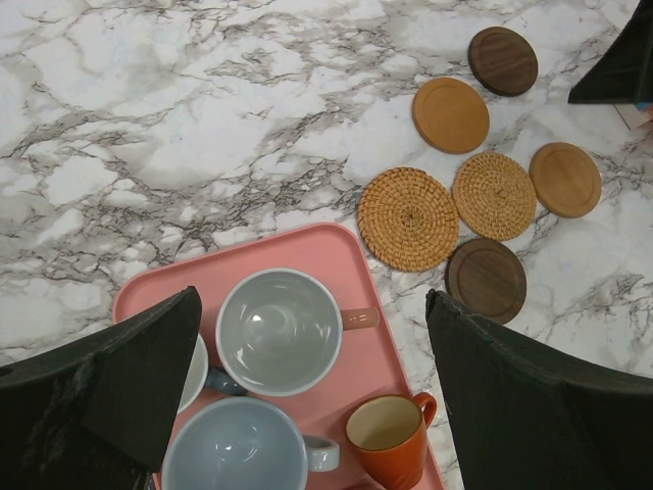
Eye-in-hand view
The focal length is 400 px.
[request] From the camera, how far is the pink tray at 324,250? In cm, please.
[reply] The pink tray at 324,250 sits about 37.8 cm away.
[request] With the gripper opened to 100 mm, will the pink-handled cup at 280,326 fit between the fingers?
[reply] yes
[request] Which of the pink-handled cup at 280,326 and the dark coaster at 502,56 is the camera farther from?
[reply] The dark coaster is further away.
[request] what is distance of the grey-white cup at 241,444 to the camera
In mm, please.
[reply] Maybe 294 mm.
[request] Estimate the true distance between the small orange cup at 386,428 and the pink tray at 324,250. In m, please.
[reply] About 0.163 m apart.
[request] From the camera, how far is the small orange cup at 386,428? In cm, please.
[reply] It's about 32.7 cm away.
